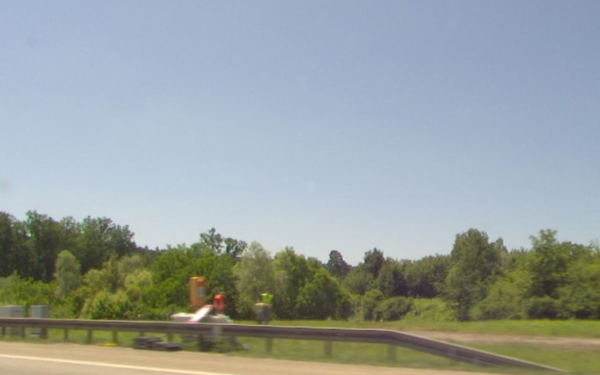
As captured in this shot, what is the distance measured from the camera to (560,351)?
17045 millimetres

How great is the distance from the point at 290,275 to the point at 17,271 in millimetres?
30409

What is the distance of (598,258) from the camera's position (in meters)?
49.5

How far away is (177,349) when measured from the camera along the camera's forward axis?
19.6 metres

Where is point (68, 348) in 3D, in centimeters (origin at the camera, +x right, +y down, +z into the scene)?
(-621, 429, 1989)

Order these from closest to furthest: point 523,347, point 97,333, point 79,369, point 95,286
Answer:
1. point 79,369
2. point 523,347
3. point 97,333
4. point 95,286

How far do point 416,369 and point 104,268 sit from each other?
209 feet

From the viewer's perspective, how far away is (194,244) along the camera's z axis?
7743cm

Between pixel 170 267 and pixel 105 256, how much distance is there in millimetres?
7541

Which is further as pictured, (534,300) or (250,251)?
(250,251)

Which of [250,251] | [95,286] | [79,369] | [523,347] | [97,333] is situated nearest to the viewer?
[79,369]

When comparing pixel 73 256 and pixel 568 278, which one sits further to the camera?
pixel 73 256

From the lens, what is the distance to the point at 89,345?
827 inches

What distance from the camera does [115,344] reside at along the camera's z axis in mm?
21514

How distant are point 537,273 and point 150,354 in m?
33.2

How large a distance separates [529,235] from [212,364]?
117ft

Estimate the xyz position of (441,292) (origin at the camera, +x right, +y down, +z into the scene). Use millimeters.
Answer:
(14062, 9981, 67273)

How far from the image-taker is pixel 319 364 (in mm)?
14804

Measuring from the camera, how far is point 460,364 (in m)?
13.5

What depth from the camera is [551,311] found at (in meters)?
42.2

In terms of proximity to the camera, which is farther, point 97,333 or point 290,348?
point 97,333

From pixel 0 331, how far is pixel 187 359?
1326cm

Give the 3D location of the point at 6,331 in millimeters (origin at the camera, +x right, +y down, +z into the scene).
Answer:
(-10443, 5123, 26873)
